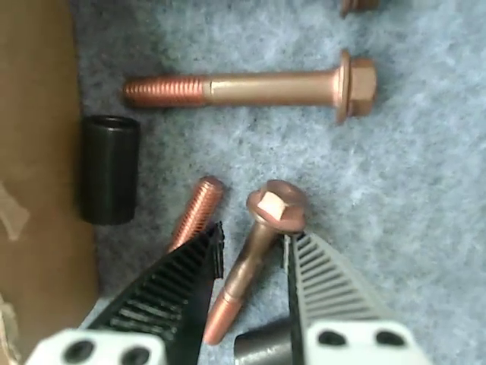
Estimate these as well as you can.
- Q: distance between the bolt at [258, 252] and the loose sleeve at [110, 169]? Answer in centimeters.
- approximately 5.7 centimeters
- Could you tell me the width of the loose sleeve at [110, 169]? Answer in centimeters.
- approximately 1.9 centimeters
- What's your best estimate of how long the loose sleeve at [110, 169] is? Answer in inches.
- approximately 1.5 inches
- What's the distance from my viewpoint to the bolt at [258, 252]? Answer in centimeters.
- approximately 12.0 centimeters
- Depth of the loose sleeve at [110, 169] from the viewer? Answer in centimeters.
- approximately 11.1 centimeters
